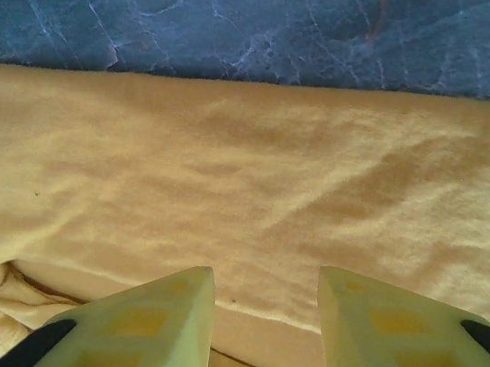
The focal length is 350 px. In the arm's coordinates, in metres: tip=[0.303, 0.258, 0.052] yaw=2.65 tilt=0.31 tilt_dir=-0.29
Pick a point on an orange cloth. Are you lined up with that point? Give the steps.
Orange cloth: at (119, 181)
Where the gripper would land: (295, 208)
Offset right in the picture ≈ -0.067 m
Offset up in the picture ≈ 0.002 m
Picture right, in the arm's axes = (cos(yaw), sin(yaw)) = (cos(2.65), sin(2.65)) = (-0.882, 0.472)
Picture up, in the arm's axes = (-sin(yaw), cos(yaw)) = (-0.472, -0.882)
Move = offset right × picture right + offset up × picture up = -0.067 × (-0.882, 0.472) + 0.002 × (-0.472, -0.882) = (0.058, -0.033) m
New position = tip + move = (0.303, 0.258) + (0.058, -0.033) = (0.361, 0.225) m
Length of the move = √(0.058² + (-0.033)²) = 0.067 m
Lined up (within 0.02 m)? 0.067 ≥ 0.02, so no
